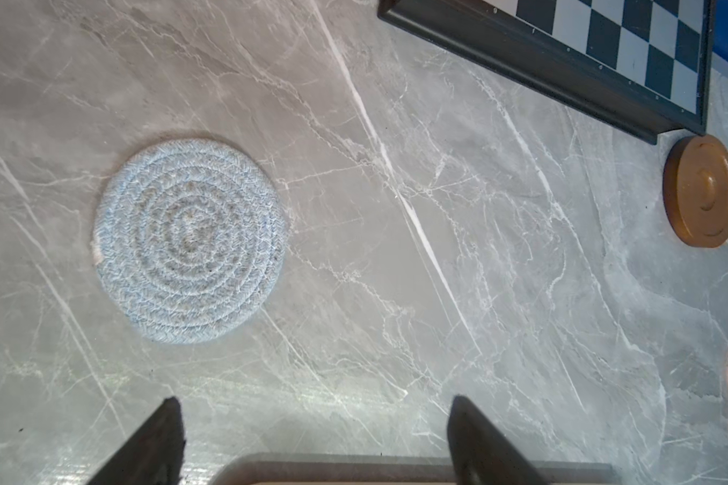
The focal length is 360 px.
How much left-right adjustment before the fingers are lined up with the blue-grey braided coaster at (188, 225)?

Left 2.8 inches.

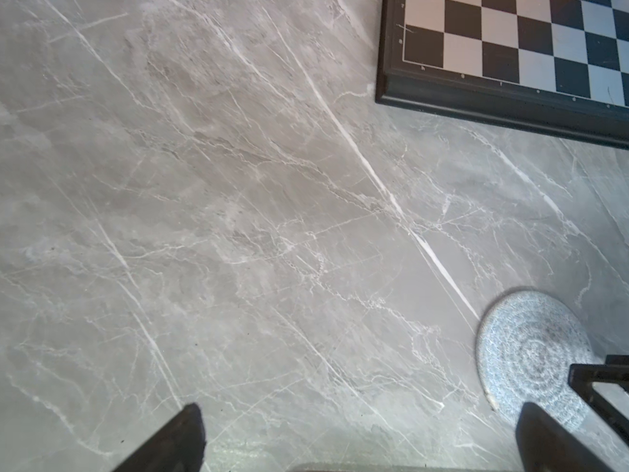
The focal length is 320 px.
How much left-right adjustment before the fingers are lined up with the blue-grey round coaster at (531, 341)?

Right 5.8 inches.

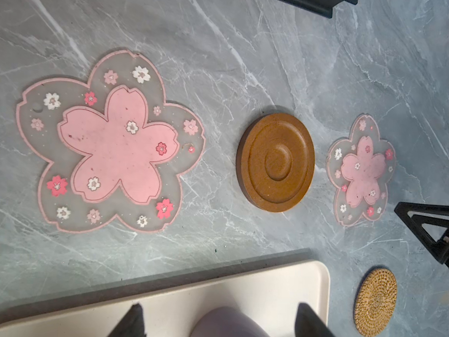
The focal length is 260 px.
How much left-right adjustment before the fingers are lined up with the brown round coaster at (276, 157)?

Right 2.8 inches.

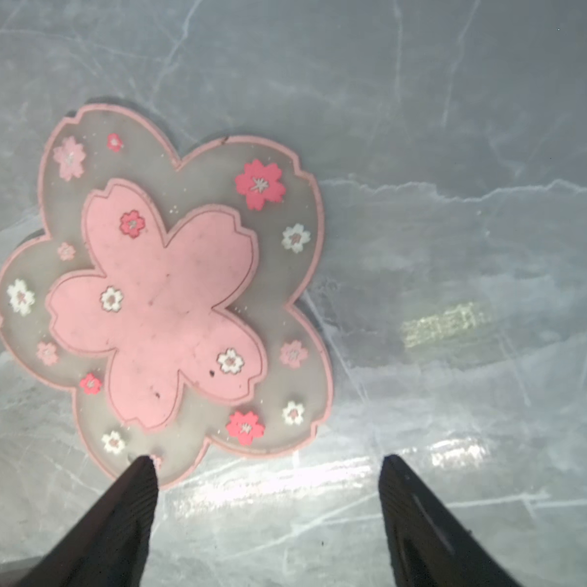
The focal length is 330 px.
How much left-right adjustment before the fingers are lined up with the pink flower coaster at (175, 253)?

Left 1.4 inches.

